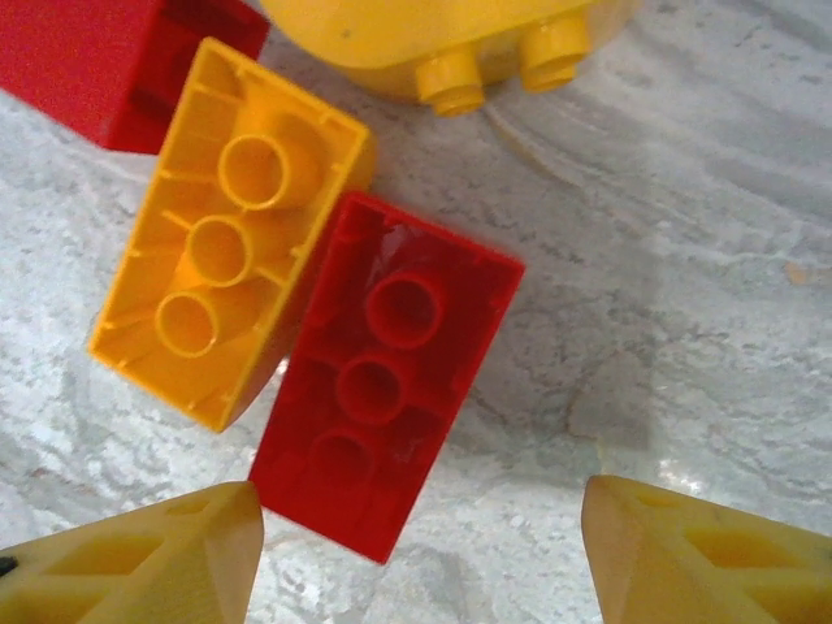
Is the left half of the image free of the upside-down orange-yellow brick near (228, 235)?

No

To widen the gap between the upside-down orange-yellow brick near (228, 235) and the upside-down red brick near (384, 369), which way in the picture should the upside-down orange-yellow brick near (228, 235) be slid, right or left?

Left

